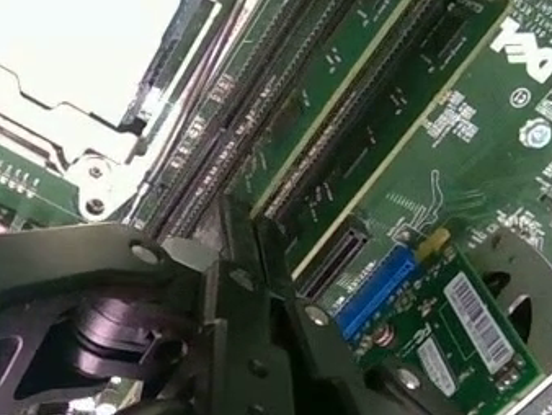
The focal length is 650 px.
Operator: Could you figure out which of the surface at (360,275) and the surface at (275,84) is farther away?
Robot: surface at (360,275)
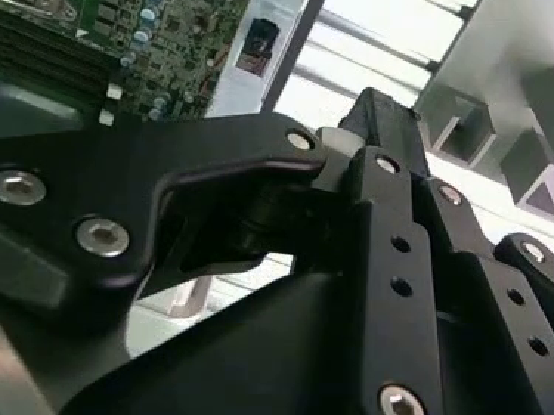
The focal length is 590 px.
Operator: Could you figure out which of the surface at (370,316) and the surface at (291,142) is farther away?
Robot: surface at (291,142)
